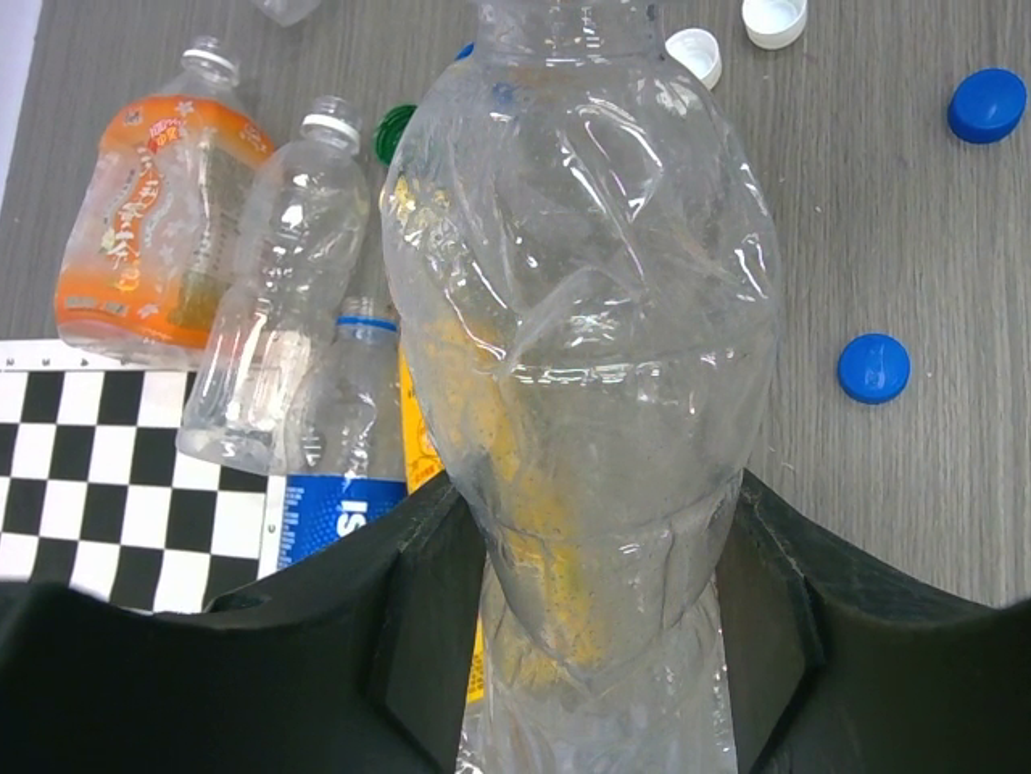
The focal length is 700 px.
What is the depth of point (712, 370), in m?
0.091
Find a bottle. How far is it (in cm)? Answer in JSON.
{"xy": [308, 208], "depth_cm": 36.8}
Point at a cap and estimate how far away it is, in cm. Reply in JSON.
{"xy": [986, 108], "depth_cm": 30.2}
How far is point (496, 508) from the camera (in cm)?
9.9
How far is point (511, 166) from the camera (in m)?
0.088
